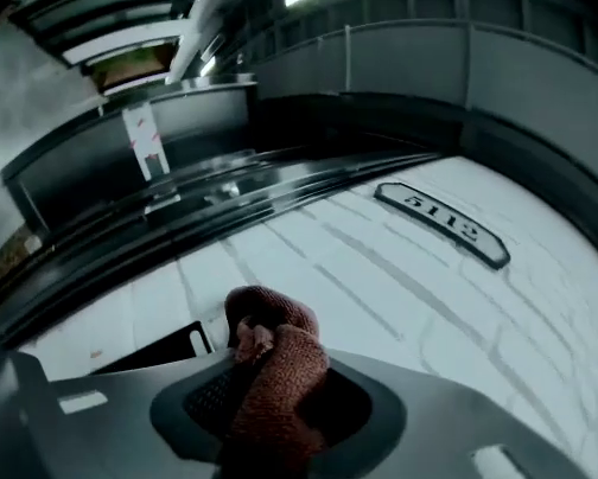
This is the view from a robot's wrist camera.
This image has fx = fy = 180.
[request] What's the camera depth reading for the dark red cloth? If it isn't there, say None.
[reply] 5.8 centimeters
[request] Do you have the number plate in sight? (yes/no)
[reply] yes
